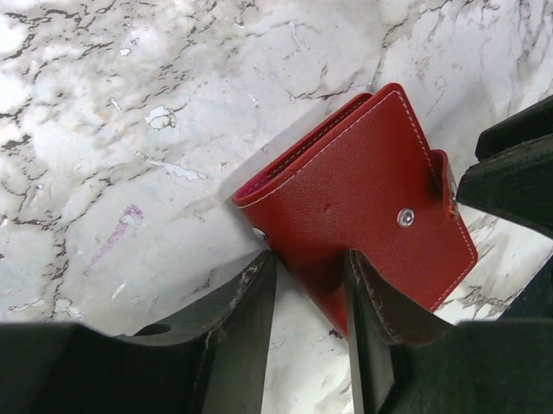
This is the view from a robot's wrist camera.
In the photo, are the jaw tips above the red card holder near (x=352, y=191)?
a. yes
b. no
b
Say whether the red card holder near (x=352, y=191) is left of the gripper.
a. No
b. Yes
a
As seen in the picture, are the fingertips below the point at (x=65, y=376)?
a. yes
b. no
b
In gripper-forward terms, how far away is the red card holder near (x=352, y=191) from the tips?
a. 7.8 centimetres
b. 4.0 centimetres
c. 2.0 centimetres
c
